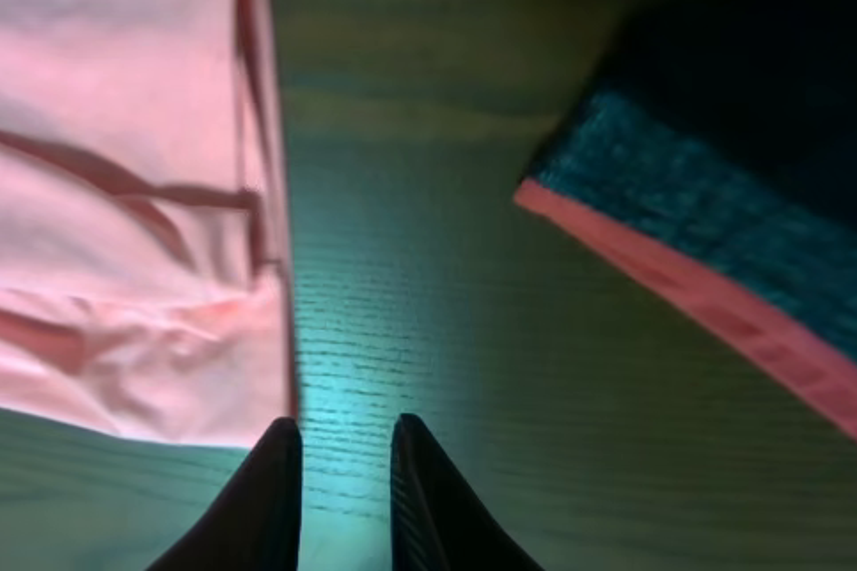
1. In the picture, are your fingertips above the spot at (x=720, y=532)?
yes
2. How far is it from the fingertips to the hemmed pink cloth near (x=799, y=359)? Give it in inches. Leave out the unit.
7.7
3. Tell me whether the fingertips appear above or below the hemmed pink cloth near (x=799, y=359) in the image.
below
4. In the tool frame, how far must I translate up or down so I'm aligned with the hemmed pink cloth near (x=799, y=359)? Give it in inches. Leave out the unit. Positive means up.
-1.9
